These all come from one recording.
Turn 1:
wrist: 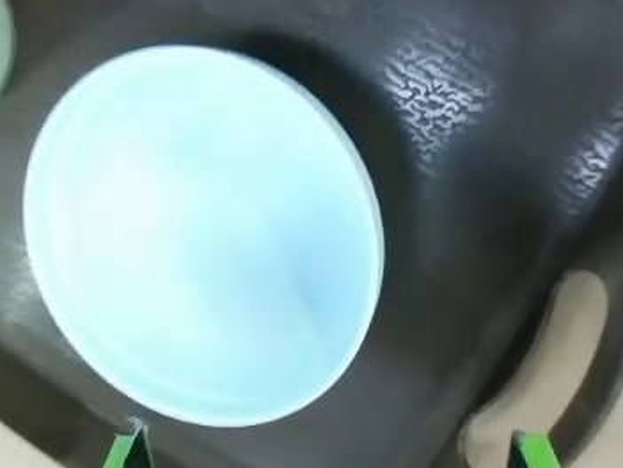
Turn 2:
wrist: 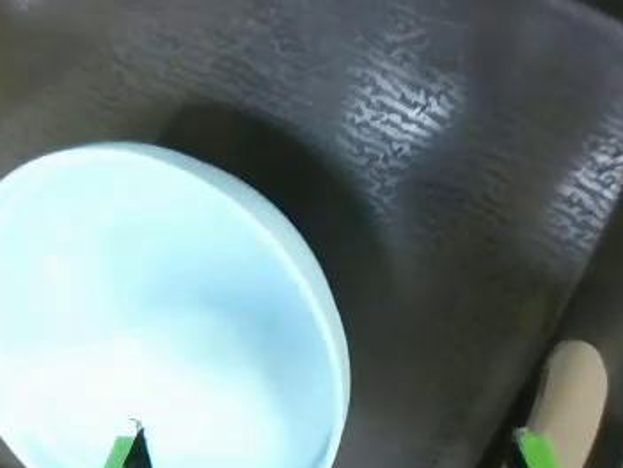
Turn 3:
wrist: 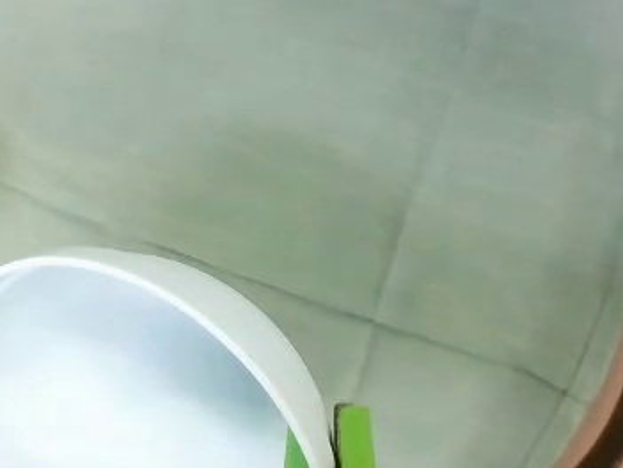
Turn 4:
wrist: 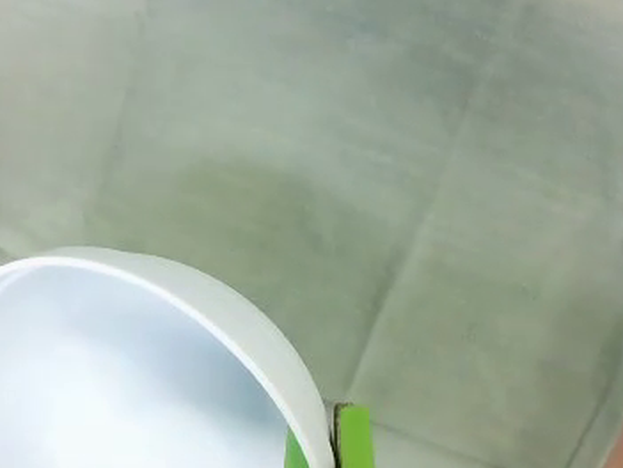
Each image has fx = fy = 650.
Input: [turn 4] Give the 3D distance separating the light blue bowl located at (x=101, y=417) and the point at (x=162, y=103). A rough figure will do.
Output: Estimated: 11 centimeters.
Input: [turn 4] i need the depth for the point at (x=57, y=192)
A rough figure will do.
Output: Roughly 24 centimeters.
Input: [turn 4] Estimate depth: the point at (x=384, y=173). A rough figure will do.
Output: Maybe 19 centimeters.
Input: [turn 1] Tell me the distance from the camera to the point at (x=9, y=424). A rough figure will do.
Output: Roughly 28 centimeters.
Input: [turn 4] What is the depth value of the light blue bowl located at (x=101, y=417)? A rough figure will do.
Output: The depth is 18 centimeters.
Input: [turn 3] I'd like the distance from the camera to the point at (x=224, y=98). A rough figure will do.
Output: It's 24 centimeters away.
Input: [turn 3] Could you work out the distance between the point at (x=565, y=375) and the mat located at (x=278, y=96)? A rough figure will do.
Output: Approximately 15 centimeters.
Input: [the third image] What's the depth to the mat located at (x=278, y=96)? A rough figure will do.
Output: 23 centimeters, roughly.
